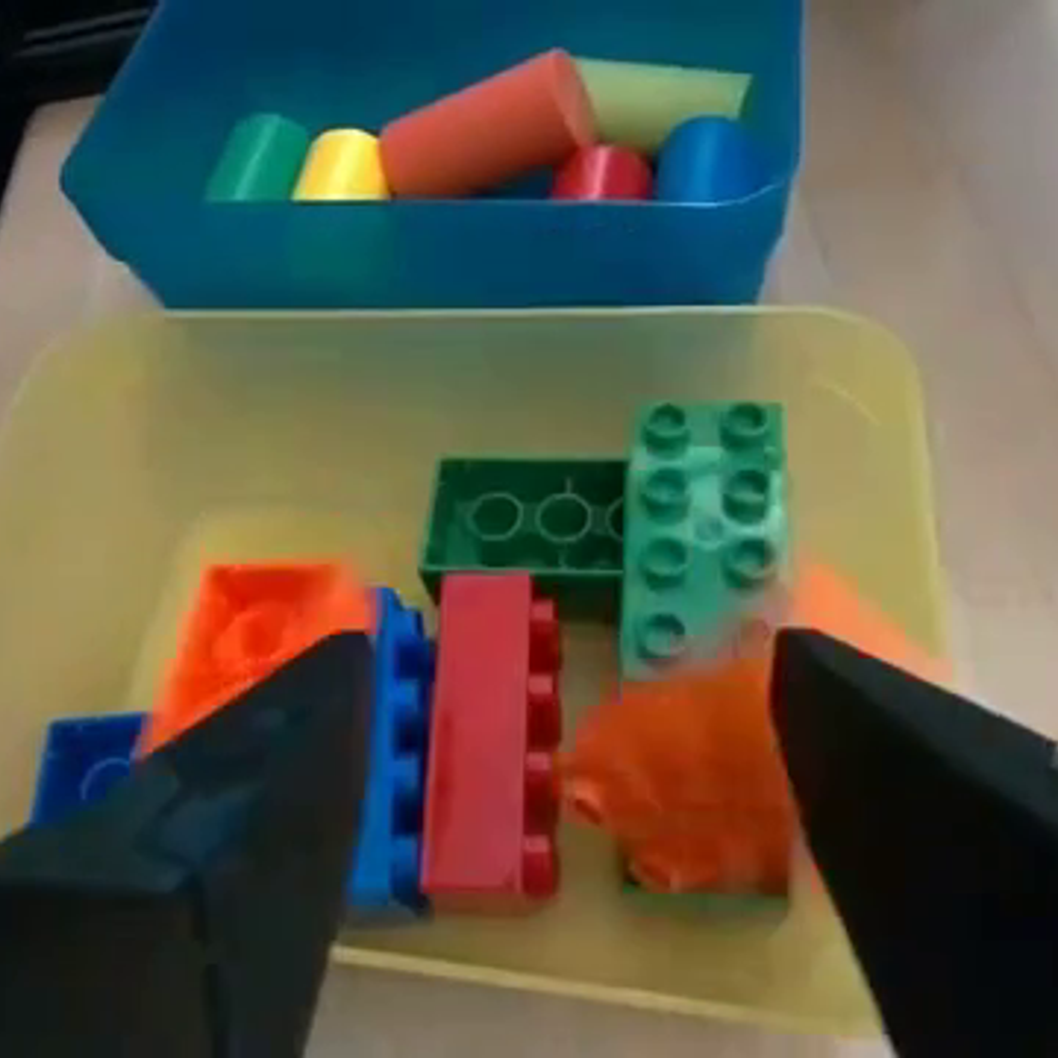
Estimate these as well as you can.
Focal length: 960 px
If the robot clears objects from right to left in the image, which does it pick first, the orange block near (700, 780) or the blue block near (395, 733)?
The orange block.
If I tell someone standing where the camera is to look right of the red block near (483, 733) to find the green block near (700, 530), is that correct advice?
Yes.
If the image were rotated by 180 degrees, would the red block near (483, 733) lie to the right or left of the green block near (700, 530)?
Right.
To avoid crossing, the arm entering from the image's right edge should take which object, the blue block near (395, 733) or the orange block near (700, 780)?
The orange block.
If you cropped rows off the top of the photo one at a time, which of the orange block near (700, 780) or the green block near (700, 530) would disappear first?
The green block.
